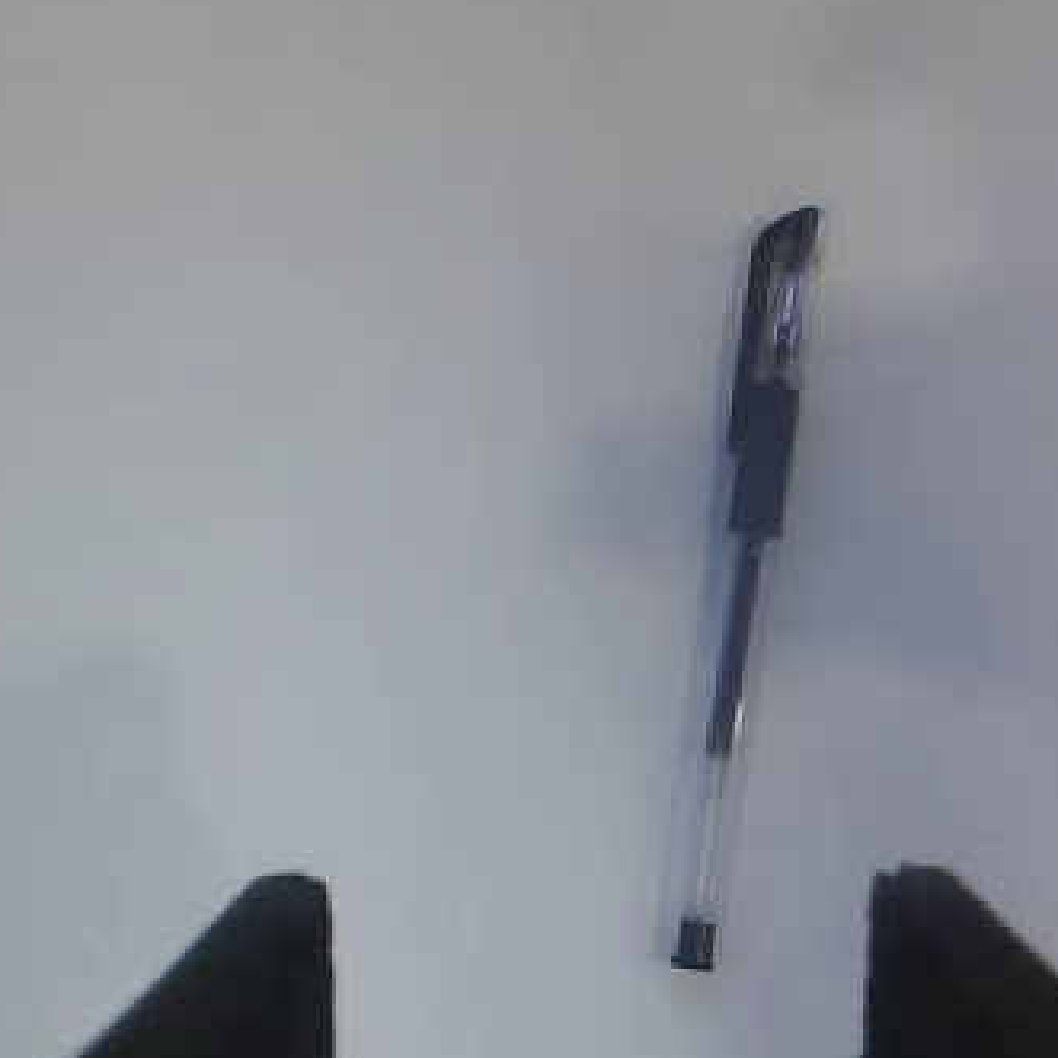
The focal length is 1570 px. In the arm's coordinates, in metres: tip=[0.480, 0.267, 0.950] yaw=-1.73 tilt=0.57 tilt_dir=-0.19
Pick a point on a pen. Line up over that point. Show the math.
Pen: pixel (765, 404)
Going straight down, the gripper lands at: (568, 927)
Offset right in the picture ≈ 0.039 m
Offset up in the picture ≈ 0.100 m
Picture right, in the arm's axes = (cos(yaw), sin(yaw)) = (cos(-1.73), sin(-1.73)) = (-0.159, -0.987)
Picture up, in the arm's axes = (-sin(yaw), cos(yaw)) = (0.987, -0.159)
Move = offset right × picture right + offset up × picture up = 0.039 × (-0.159, -0.987) + 0.100 × (0.987, -0.159) = (0.092, -0.054) m
Goal = tip + move = (0.480, 0.267) + (0.092, -0.054) = (0.572, 0.213) m
Distance to move = √(0.092² + (-0.054)²) = 0.107 m
Lined up before the move (within 0.02 m)? 0.107 ≥ 0.02, so no
